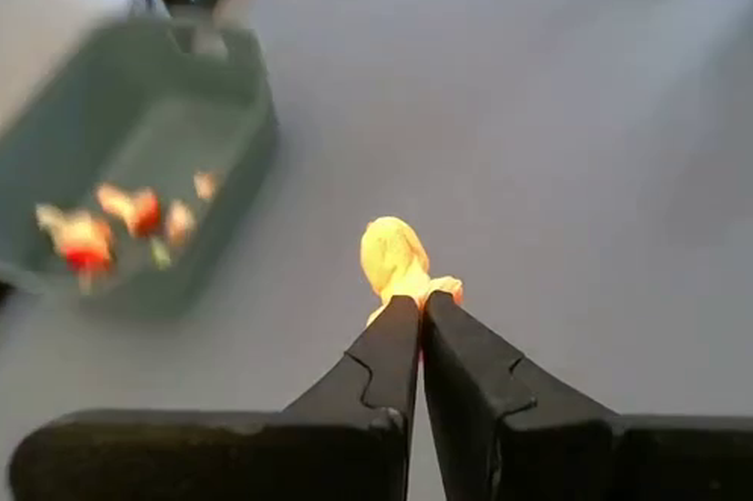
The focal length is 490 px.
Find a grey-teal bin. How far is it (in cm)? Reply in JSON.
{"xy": [149, 114], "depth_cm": 39.0}
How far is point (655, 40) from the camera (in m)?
0.37
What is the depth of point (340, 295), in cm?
30.0
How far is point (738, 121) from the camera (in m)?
0.33
